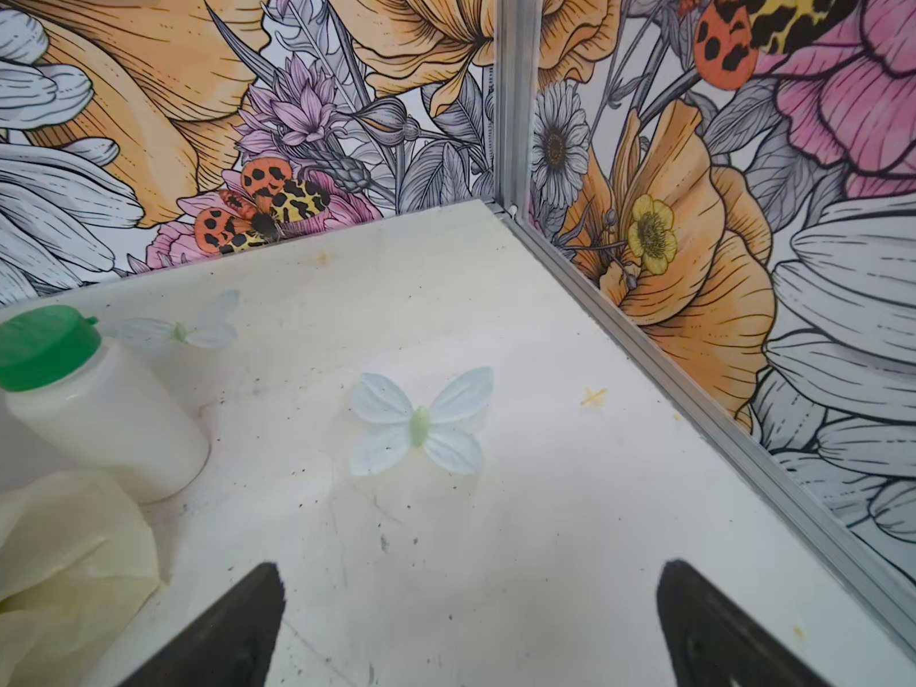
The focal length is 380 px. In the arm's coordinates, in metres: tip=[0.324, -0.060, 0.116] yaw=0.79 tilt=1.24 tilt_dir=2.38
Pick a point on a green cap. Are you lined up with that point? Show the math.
Green cap: at (38, 348)
Going straight down, the gripper lands at: (479, 668)
Error right in the image ≈ -0.188 m
Error up in the image ≈ 0.095 m
Image right, in the arm's axes = (cos(yaw), sin(yaw)) = (cos(0.79), sin(0.79)) = (0.704, 0.710)
Image up, in the arm's axes = (-sin(yaw), cos(yaw)) = (-0.710, 0.704)
Move = error right * image right + error up * image up = -0.188 * (0.704, 0.710) + 0.095 * (-0.710, 0.704) = (-0.200, -0.067) m
Goal = tip + move = (0.324, -0.060) + (-0.200, -0.067) = (0.124, -0.127) m
Length of the move = sqrt((-0.200)^2 + (-0.067)^2) = 0.211 m
Lined up (within 0.02 m)? 0.211 >= 0.02, so no
